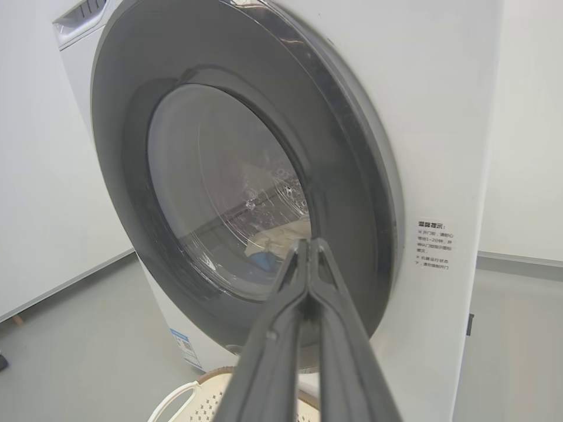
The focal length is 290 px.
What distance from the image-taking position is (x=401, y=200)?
20.2 cm

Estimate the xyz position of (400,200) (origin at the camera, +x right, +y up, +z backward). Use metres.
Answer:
(0.086, 0.008, -0.200)

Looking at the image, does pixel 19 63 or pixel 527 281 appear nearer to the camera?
pixel 527 281

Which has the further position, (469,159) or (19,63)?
(19,63)

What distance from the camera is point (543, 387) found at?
47.4 centimetres

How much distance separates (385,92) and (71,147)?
1.19 meters

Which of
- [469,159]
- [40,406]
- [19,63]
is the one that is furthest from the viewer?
[19,63]

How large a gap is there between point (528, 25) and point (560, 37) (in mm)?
67

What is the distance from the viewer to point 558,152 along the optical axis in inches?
22.77

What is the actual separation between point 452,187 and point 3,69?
122.7 centimetres

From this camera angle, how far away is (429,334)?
0.24 m

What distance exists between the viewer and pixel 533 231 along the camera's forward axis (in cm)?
66.2

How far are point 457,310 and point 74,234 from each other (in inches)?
49.28

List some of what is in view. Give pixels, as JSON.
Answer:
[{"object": "washing machine door", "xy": [131, 118]}, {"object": "clothes", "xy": [283, 231]}]

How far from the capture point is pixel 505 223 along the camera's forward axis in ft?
2.26

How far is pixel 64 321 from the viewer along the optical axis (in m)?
0.98

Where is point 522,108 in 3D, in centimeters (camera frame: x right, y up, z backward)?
(54.0, 23.3, -58.3)

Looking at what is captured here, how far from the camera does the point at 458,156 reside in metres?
0.17
